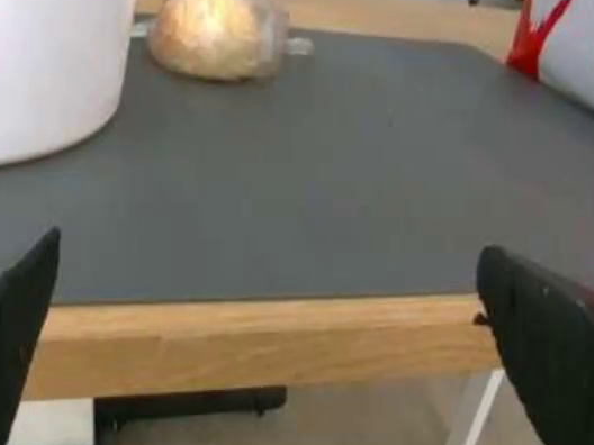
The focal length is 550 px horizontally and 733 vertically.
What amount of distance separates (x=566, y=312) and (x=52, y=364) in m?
0.175

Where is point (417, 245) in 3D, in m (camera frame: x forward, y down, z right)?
(0.291, 0.009, 0.061)

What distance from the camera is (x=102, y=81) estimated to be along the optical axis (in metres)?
0.295

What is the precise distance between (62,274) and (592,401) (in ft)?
0.619

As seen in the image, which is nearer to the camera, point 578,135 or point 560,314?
point 560,314

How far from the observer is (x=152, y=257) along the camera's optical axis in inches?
9.38

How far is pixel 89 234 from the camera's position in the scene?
0.789 feet

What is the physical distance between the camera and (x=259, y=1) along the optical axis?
1.360ft

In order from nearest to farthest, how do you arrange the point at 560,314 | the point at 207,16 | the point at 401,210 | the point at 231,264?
the point at 560,314 < the point at 231,264 < the point at 401,210 < the point at 207,16

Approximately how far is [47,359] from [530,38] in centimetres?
51.8

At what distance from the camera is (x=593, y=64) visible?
0.493 metres

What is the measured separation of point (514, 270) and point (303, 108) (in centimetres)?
30.3

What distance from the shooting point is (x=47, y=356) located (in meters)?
0.199

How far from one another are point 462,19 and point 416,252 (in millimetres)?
606

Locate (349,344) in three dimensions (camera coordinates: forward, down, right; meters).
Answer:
(0.245, 0.040, 0.022)

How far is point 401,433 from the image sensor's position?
1.361 meters

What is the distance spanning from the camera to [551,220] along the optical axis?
33.8 cm

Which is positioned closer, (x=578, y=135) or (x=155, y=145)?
(x=155, y=145)

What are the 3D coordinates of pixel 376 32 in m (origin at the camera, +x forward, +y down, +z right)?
(0.650, -0.162, 0.088)

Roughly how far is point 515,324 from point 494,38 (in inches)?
26.59

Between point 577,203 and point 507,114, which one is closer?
point 577,203

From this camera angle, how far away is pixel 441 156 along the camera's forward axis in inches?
15.24

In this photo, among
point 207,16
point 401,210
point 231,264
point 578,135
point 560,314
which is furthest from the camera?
point 578,135
